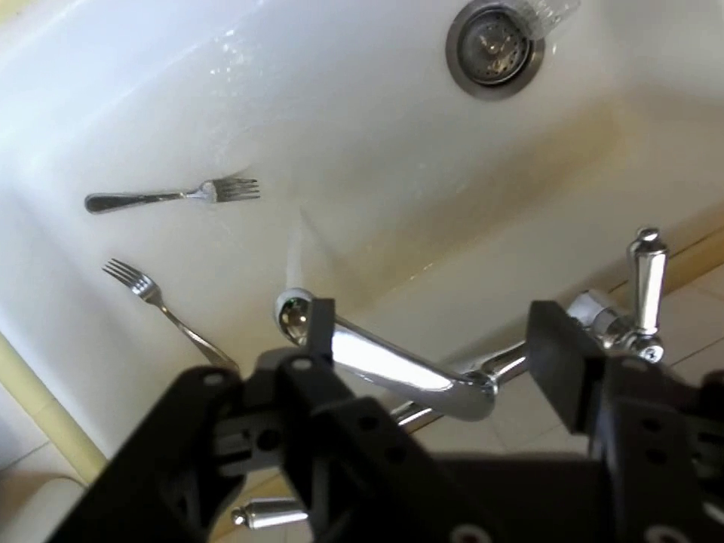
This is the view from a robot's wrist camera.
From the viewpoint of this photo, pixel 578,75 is 63.9 cm away.
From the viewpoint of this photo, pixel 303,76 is 62.0 cm away.
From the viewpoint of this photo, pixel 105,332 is 63.8 cm away.
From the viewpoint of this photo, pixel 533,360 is 16.6 cm away.
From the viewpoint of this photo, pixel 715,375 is 12.3 cm away.
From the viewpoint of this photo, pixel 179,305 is 67.9 cm away.
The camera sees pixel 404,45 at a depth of 62.0 cm.
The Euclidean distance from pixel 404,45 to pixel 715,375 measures 56.8 cm.
